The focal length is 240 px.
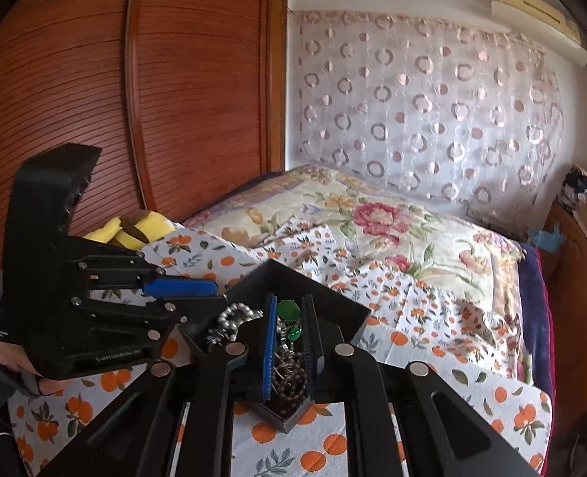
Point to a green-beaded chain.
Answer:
[289, 311]

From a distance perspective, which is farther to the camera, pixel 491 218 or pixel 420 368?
pixel 491 218

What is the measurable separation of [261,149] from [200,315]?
1.256 m

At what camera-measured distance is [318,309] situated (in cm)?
24.5

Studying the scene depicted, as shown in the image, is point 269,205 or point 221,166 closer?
point 269,205

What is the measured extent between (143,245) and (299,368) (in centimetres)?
51.2

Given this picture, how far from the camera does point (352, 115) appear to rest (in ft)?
5.897

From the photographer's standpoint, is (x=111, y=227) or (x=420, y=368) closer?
(x=420, y=368)

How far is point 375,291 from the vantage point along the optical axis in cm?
66.6

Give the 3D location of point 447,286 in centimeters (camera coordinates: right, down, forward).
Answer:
(51.0, 15.5, 67.1)

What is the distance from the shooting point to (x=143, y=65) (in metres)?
0.558

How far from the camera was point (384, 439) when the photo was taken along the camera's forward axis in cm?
3.9

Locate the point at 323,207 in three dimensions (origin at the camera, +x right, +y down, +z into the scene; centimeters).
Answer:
(13.7, -14.0, 108.6)

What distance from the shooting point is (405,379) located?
0.210 feet

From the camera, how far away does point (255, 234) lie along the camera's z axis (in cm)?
85.0

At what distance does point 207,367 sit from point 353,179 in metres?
1.407

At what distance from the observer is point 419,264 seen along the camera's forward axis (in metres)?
0.767

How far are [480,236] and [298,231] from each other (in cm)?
88.1
